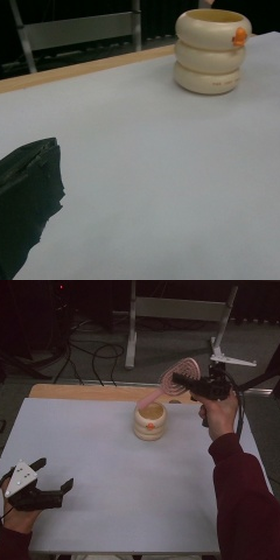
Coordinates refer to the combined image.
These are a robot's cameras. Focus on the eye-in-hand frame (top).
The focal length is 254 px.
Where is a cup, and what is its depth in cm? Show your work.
Pixel: (210, 52)
Opposite edges: (174, 48), (244, 55)
Span in pixels = √((244 − 174)² + (55 − 48)²) = 70 px
Physical span ≈ 9.6 cm
Depth = focal length × physical span ÷ span in pixels = 254 × 9.6 ÷ 70 = 34.8 cm
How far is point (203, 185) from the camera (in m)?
0.235
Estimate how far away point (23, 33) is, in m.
1.453
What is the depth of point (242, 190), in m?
0.232
